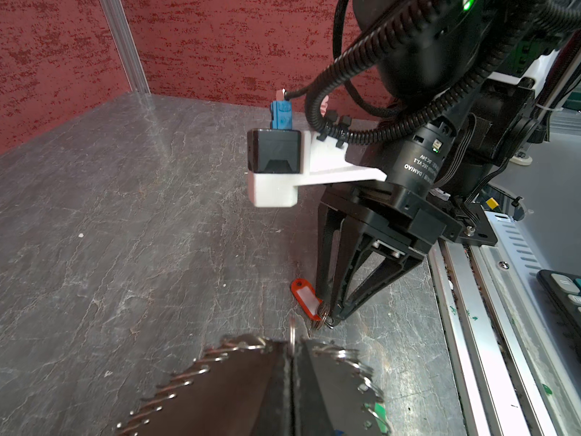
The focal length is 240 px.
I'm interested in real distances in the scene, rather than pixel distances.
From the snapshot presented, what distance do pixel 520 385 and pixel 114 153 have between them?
2.011 ft

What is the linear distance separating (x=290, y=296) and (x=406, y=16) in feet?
0.740

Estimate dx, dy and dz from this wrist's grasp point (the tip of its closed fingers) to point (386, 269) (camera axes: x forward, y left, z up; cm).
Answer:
(9.7, -7.5, 1.3)

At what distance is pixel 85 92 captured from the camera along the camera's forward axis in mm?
580

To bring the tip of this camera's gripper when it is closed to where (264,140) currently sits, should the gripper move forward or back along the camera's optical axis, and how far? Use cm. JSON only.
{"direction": "forward", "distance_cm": 4.9}

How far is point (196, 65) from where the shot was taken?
657mm

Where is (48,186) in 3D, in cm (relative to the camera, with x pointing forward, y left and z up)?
(37.4, 36.7, 4.5)

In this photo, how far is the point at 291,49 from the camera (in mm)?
581

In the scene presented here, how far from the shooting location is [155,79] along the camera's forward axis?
708 millimetres

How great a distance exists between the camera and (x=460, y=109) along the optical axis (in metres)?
0.169

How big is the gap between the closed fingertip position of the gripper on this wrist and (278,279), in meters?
0.177

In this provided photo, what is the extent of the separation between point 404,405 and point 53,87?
77.9cm

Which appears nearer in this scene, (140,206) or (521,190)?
(140,206)

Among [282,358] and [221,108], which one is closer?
[282,358]

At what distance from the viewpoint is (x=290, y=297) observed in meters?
0.256

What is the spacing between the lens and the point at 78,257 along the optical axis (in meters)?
0.285

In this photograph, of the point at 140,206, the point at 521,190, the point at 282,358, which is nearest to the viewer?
the point at 282,358

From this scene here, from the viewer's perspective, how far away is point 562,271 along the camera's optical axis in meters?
0.285

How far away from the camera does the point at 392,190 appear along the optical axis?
5.92 inches

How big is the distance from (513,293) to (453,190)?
0.444ft

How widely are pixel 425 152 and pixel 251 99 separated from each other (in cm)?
60.9

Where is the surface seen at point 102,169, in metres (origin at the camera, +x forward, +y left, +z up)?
(0.408, 0.311, 0.075)

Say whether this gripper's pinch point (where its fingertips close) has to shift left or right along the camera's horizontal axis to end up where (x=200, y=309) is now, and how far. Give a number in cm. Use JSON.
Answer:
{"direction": "left", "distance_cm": 8.9}

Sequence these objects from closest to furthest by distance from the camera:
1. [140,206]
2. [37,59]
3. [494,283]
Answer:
[494,283] → [140,206] → [37,59]

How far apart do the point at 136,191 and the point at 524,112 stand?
1.635 feet

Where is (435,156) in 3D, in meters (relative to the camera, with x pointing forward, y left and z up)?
(0.170, -0.101, 0.040)

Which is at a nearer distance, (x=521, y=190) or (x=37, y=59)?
(x=521, y=190)
